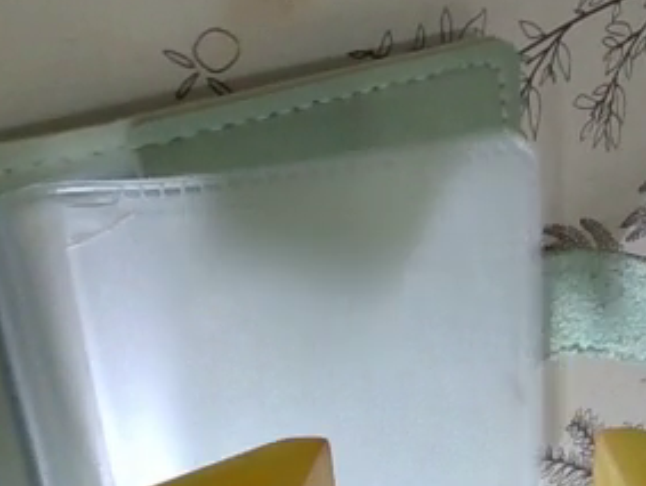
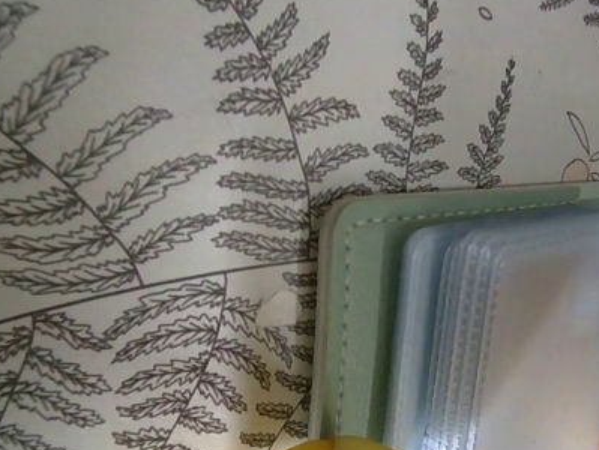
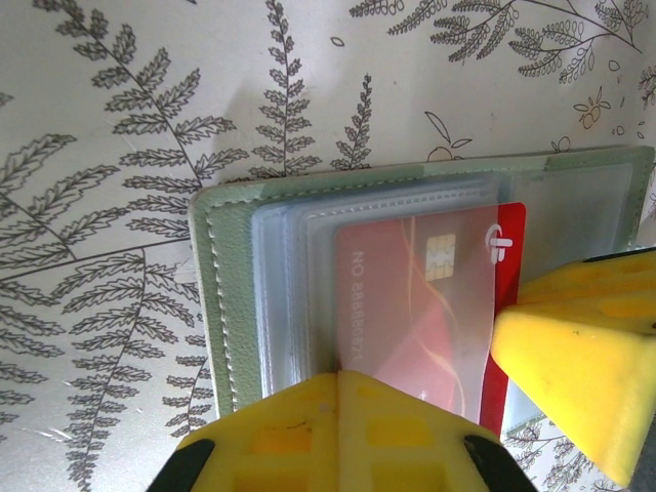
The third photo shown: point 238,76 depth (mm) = 77
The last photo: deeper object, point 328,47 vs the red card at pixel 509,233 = red card at pixel 509,233
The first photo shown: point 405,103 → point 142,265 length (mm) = 41
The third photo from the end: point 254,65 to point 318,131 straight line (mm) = 12
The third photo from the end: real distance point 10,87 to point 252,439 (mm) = 54
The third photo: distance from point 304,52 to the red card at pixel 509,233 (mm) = 70
